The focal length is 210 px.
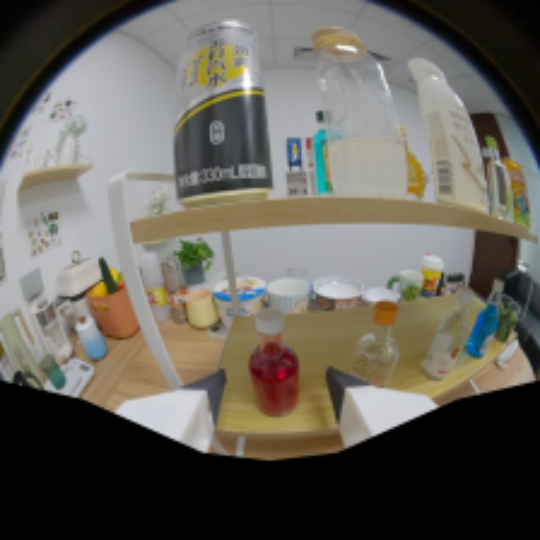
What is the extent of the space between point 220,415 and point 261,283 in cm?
42.7

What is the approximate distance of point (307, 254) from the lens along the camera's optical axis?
6.424ft

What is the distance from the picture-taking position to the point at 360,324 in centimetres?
27.0

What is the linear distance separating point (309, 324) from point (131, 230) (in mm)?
256

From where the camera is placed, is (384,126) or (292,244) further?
(292,244)

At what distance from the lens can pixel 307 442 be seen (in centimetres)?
23.6

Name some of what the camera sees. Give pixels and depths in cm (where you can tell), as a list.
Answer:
- small clear bottle (444, 345)
- blue bottle (483, 326)
- white shelf post (136, 283): 8.8 cm
- potted plant (194, 256): 126.2 cm
- orange cap (386, 314): 12.3 cm
- orange pot (114, 309): 45.8 cm

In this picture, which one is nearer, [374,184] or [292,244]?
[374,184]

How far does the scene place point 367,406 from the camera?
7.1cm

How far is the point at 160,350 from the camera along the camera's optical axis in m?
0.10

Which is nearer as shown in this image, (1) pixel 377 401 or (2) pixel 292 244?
(1) pixel 377 401

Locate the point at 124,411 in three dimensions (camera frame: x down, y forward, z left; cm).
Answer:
(6.1, 5.8, 6.3)

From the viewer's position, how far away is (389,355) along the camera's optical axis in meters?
0.13

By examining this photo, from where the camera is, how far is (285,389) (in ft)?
0.44

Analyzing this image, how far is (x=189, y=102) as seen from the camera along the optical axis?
7.3cm

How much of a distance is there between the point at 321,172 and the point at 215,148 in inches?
5.61

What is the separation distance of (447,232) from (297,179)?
6.237 ft

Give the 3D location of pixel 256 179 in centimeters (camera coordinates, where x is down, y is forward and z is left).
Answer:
(-4.4, 9.3, 0.6)
